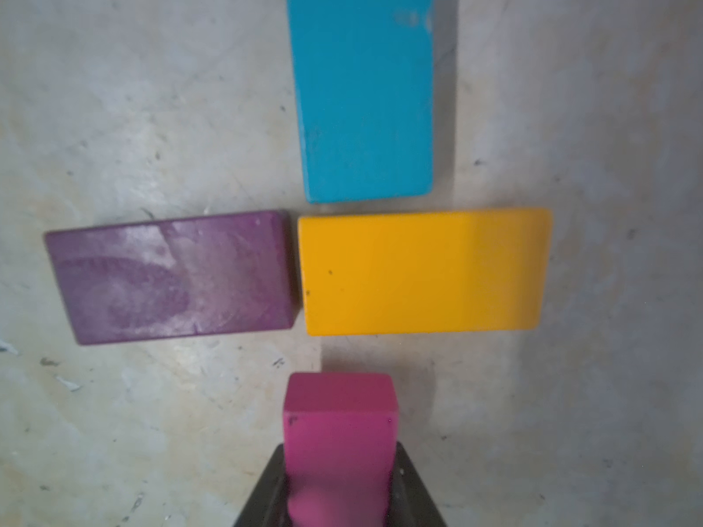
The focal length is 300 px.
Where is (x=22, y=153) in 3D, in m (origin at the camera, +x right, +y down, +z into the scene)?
(-0.092, -0.029, 0.080)

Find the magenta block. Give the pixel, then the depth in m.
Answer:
[338, 411], 0.071 m

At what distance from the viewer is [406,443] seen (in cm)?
10.3

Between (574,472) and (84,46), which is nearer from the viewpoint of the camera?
(84,46)

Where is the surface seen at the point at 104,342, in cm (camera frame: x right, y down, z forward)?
(-6.7, 2.0, 7.7)

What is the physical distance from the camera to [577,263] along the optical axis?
91mm

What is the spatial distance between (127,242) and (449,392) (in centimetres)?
10.3

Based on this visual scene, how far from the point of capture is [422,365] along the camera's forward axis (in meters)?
0.096

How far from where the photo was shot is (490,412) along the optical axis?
3.97 inches

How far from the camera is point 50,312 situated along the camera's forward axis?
8.9 cm

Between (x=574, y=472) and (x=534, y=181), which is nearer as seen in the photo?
(x=534, y=181)

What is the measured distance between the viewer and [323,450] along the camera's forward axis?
2.86 inches

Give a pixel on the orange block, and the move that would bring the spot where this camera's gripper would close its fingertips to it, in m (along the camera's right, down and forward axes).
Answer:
(422, 271), offset (0.020, -0.052, -0.017)

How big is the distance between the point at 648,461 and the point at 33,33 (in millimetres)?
225

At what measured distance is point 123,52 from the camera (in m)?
0.076

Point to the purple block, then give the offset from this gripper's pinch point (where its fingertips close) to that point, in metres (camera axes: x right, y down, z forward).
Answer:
[173,275], offset (-0.043, -0.051, -0.018)

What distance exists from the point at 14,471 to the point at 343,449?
0.423 feet

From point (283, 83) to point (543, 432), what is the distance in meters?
0.132

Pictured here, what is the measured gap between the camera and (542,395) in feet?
0.328
